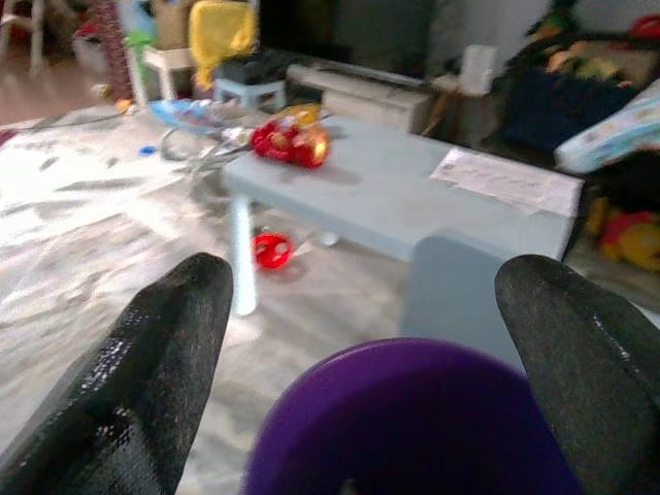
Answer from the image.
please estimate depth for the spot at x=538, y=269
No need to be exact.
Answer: The spot at x=538, y=269 sits about 9 centimetres away.
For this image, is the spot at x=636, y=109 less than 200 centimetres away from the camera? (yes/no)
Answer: yes
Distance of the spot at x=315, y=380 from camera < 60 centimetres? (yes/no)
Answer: yes
